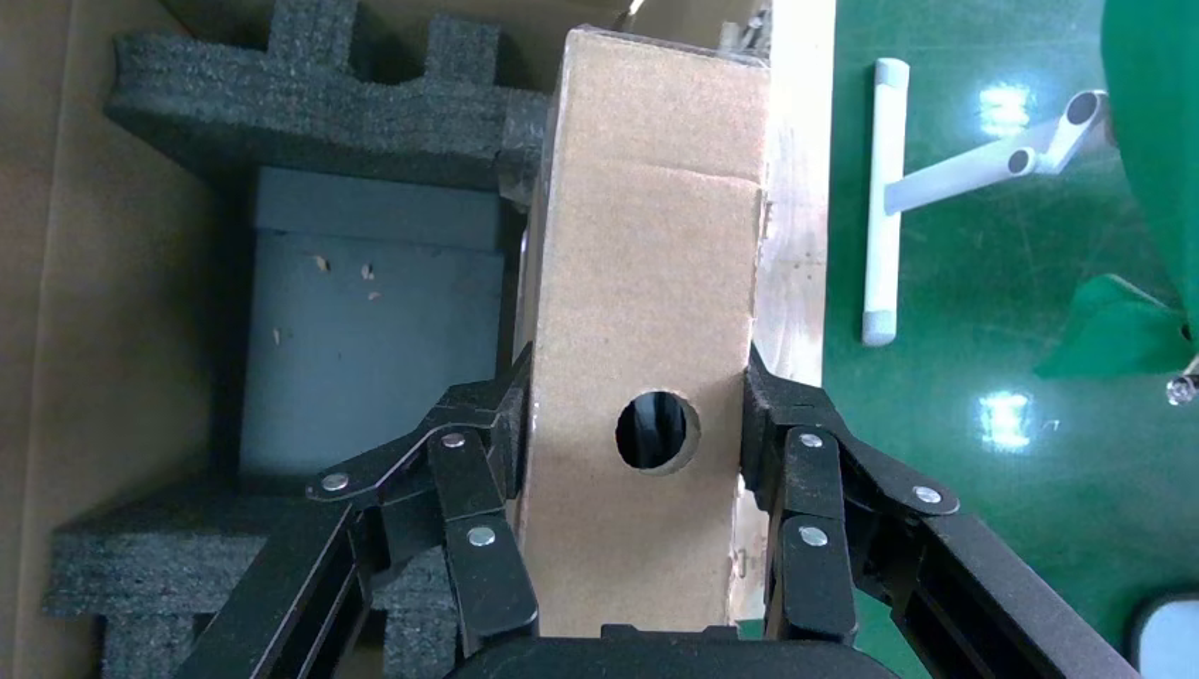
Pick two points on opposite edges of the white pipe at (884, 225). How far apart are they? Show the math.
True size ≈ 56.5 cm
Opposite edges: (878, 346), (893, 58)
Size in pixels = √((893 − 878)² + (346 − 58)²) = 288 px
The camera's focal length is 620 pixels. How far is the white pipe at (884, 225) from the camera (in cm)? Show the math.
Distance = focal length × true size ÷ size in pixels = 620 × 56.5 ÷ 288 = 121.6 cm
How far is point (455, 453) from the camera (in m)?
0.110
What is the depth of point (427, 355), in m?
0.422
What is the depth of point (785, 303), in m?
1.136
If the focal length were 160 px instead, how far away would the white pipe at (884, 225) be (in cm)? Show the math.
Distance = focal length × true size ÷ size in pixels = 160 × 56.5 ÷ 288 = 31.4 cm
